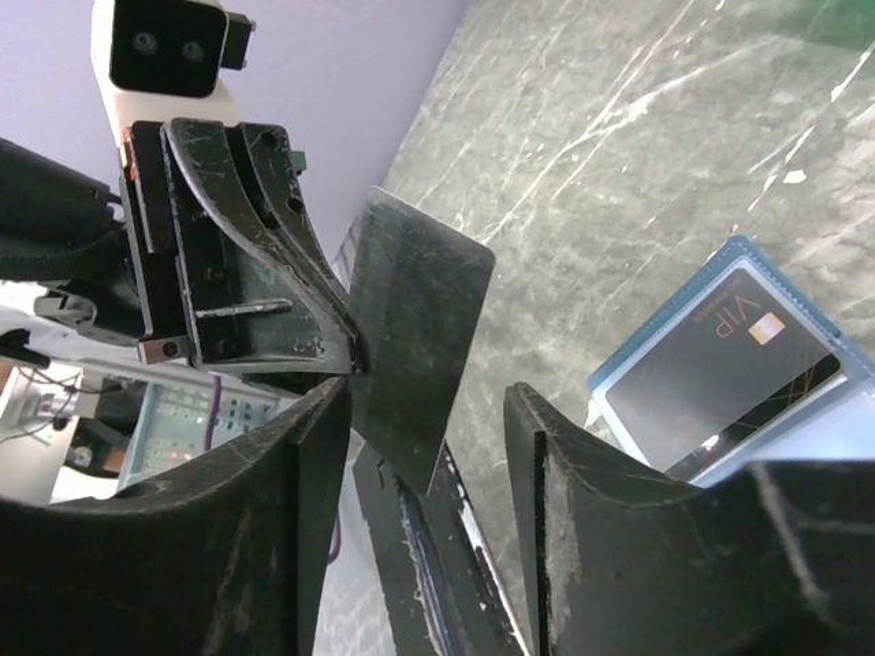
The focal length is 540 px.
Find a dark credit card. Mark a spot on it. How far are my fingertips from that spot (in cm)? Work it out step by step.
Where the fingertips would meet: at (436, 385), depth ≈ 14.9 cm
Dark credit card: at (740, 361), depth ≈ 21.1 cm
Ahead = object depth - fingertip depth = 21.1 - 14.9 = 6.2 cm
Right of the fingertips ≈ 11.9 cm
Down from the fingertips ≈ -0.2 cm
Straight-line distance = √(ahead² + right² + down²) = √(6.2² + 11.9² + (-0.2)²) = 13.4 cm
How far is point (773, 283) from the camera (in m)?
0.208
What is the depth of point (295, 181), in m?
0.223
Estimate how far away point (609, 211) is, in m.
0.322
